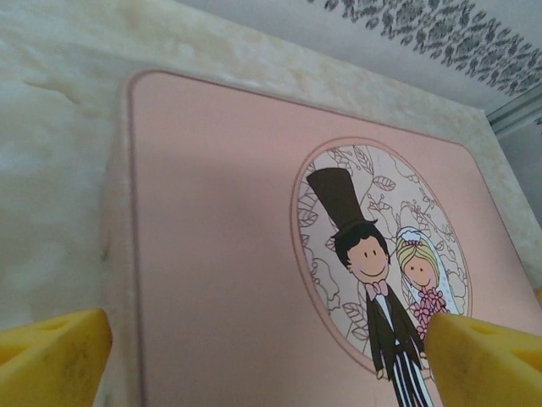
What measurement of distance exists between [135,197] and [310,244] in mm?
67

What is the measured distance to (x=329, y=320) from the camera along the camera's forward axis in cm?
12.2

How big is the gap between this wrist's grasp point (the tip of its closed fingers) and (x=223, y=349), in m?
0.018

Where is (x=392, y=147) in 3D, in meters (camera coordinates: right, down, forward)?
(0.072, -0.032, 0.190)

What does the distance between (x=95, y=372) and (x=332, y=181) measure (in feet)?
0.374

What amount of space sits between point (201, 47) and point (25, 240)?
194mm

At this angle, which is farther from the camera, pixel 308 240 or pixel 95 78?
pixel 95 78

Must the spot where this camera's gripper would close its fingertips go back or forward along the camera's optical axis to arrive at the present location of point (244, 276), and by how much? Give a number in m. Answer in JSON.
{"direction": "forward", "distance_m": 0.018}

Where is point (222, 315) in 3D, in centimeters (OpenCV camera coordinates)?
(-1.4, 3.4, 10.2)

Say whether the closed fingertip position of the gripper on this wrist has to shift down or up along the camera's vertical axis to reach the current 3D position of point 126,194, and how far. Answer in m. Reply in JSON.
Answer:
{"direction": "up", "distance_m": 0.037}

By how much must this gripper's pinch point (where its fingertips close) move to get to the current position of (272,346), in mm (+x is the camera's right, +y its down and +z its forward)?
(0, 11, 14)

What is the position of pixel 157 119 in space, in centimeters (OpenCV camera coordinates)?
(-3.9, -3.0, 11.8)

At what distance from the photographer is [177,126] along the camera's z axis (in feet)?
0.396

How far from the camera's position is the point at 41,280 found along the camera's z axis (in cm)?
15.4

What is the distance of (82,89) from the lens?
0.203 meters

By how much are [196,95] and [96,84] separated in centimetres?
11.7

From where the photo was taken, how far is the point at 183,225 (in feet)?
0.351

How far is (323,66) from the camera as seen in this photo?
352mm

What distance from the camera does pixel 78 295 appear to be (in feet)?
0.523

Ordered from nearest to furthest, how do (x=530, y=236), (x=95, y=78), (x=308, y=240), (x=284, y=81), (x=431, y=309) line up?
(x=308, y=240)
(x=431, y=309)
(x=95, y=78)
(x=284, y=81)
(x=530, y=236)

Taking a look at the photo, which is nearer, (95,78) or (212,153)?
(212,153)

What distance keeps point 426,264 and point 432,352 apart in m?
0.082

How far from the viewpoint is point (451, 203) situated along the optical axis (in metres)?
0.201

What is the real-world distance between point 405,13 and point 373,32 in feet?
0.120

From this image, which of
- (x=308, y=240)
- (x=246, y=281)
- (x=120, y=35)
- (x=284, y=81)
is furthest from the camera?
(x=284, y=81)

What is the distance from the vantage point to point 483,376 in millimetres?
71

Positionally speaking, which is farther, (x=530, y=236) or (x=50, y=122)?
(x=530, y=236)
